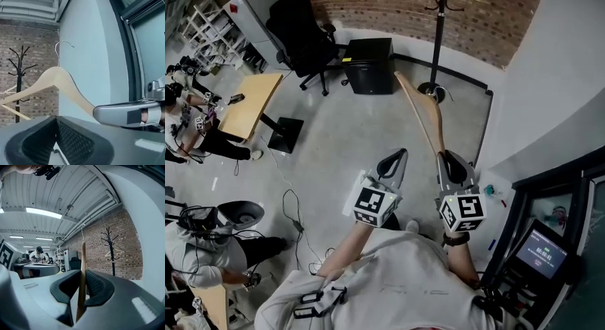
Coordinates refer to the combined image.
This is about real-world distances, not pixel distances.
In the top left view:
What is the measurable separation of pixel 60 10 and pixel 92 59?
1.330 metres

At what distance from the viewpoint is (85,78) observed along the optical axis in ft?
3.010

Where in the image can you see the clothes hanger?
(53, 80)

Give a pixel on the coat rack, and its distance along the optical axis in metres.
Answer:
(20, 71), 0.858 metres

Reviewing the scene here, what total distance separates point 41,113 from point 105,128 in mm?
1533

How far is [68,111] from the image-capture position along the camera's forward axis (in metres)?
1.255

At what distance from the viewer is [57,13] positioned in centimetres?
129.4

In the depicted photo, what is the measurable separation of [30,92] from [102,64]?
0.627 meters

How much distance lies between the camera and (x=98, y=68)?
0.769m

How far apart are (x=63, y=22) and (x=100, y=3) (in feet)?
3.101

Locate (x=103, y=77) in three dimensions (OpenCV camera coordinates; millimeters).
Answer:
(164, -38, 721)

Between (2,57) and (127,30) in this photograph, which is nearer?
(127,30)

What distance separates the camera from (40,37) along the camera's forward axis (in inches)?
54.93

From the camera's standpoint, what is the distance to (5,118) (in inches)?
40.39

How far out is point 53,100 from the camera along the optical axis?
4.849ft

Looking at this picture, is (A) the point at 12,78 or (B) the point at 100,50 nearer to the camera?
(B) the point at 100,50

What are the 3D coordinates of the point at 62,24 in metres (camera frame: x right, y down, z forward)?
(-0.344, -1.141, 1.526)

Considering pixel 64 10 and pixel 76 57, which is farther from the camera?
pixel 64 10

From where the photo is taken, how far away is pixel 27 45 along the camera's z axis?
4.147 feet
